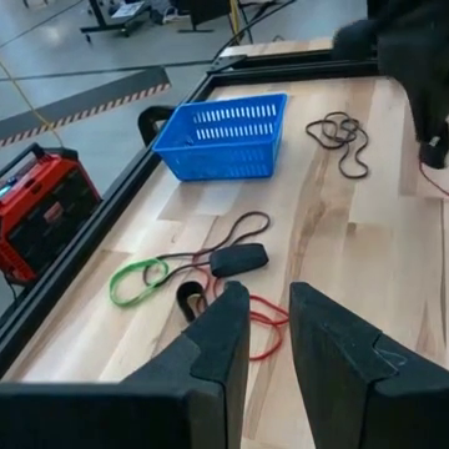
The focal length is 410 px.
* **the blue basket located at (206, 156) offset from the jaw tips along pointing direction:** 380 mm
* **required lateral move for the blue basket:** left
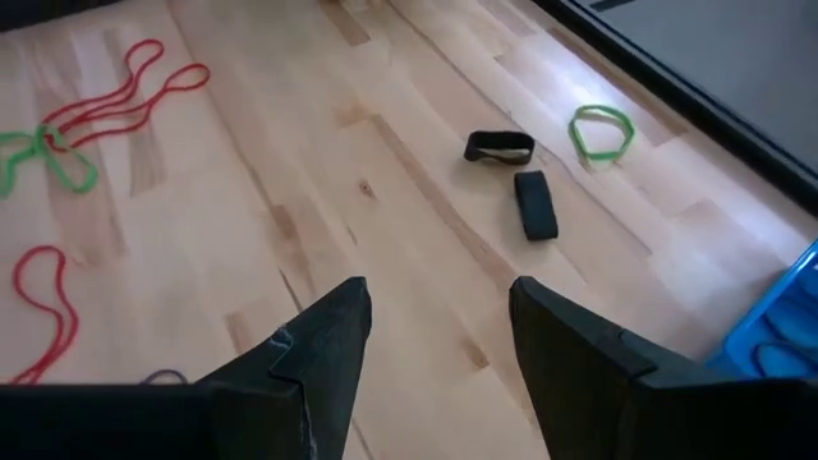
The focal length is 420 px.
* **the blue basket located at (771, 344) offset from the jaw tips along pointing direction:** 118 mm
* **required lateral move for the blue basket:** right
